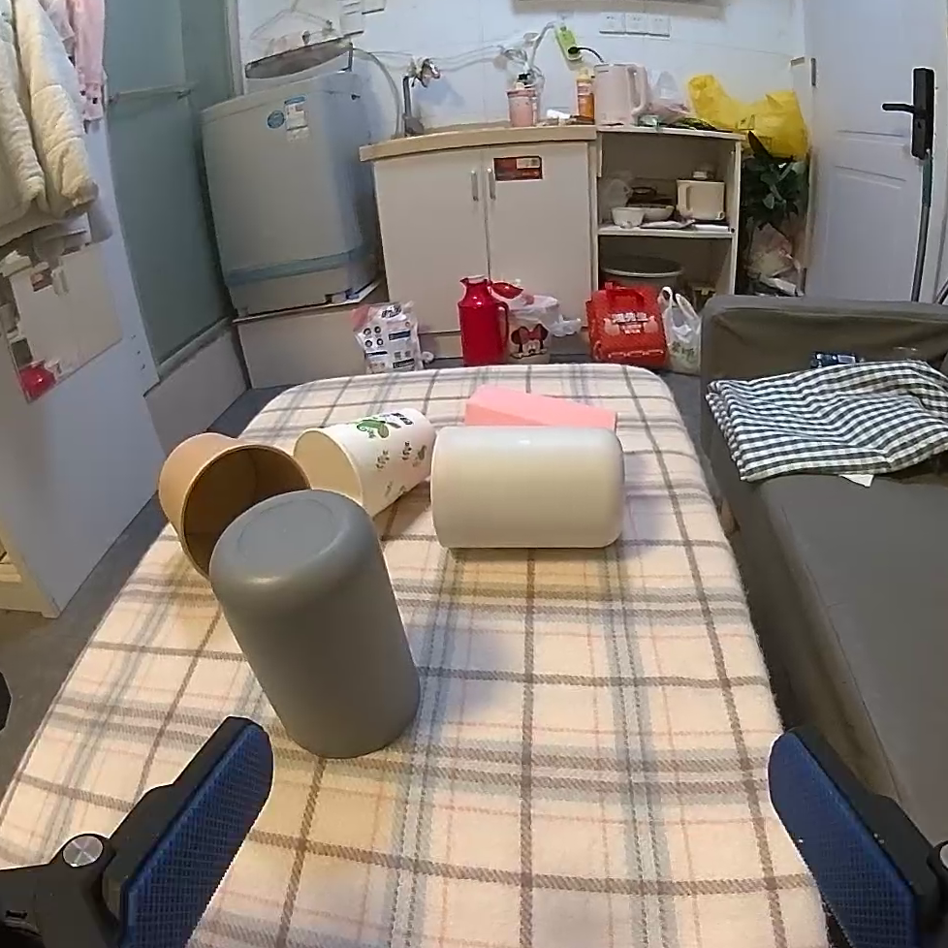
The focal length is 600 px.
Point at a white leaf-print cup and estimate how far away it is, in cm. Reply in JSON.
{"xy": [368, 455], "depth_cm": 35.0}
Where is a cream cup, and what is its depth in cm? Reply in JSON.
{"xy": [528, 483], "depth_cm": 31.6}
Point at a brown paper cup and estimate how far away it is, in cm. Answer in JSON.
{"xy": [229, 493], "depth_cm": 37.2}
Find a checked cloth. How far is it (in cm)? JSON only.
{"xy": [862, 430], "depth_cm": 80.1}
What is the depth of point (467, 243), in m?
1.781
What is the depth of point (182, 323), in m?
1.611
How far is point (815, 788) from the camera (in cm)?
8.6
